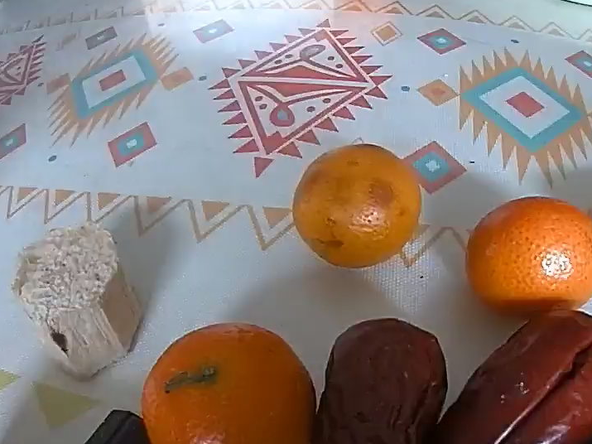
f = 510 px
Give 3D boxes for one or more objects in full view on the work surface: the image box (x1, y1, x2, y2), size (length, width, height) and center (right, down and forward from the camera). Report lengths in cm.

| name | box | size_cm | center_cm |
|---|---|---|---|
| pale wooden block | [13, 223, 142, 378] | [3.4, 2.9, 2.4] | [-5.7, 2.0, 12.9] |

